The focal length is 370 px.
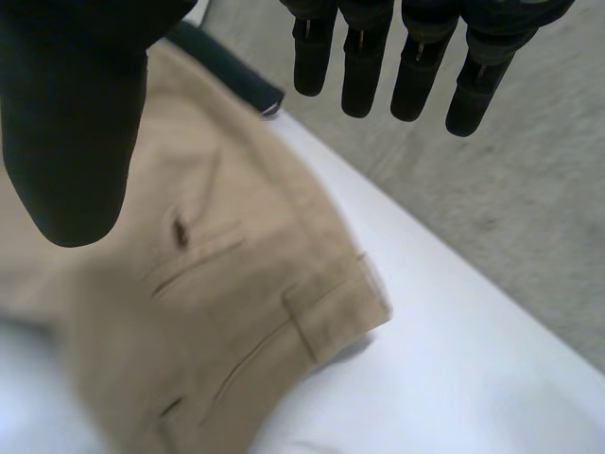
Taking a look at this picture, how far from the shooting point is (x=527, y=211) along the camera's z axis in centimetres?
59.0

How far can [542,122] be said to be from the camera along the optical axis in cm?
55.8

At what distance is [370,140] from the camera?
28.00 inches

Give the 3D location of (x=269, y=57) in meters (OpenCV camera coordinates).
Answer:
(-0.063, -0.361, 0.805)

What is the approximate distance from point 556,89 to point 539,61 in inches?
1.89

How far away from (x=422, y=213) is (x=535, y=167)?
19.0 centimetres

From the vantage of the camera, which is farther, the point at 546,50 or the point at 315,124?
the point at 315,124

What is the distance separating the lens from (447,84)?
0.621 meters

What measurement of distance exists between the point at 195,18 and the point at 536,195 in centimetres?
81.7

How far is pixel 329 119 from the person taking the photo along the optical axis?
2.463ft

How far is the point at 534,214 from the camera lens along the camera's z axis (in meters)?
0.585

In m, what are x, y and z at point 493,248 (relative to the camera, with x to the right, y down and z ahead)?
(0.329, 0.041, 0.626)

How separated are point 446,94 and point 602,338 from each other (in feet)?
1.483

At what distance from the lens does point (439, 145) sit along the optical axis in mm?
645

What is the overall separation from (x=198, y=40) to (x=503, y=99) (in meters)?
0.503

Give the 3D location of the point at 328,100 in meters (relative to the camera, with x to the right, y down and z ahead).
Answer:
(0.059, -0.246, 0.745)

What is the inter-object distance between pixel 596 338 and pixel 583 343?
0.063 feet

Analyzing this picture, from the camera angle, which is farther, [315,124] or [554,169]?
[315,124]

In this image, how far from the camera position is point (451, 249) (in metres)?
0.651

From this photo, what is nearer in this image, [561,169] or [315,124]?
[561,169]

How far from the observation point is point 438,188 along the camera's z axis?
2.160 ft
